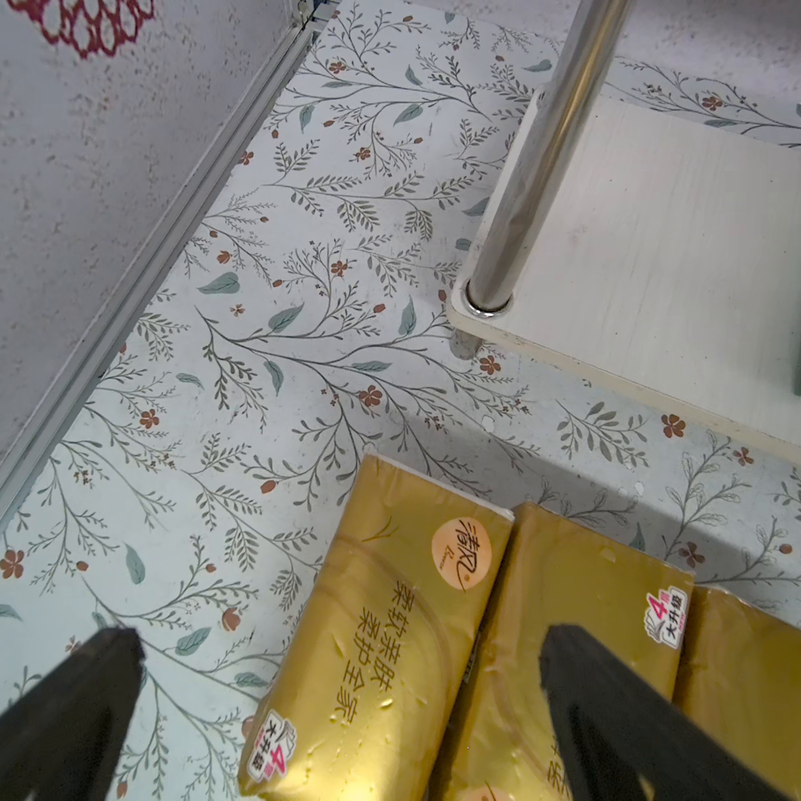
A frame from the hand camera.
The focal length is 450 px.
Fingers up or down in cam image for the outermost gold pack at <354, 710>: Down
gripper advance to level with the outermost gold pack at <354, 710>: 5.4 cm
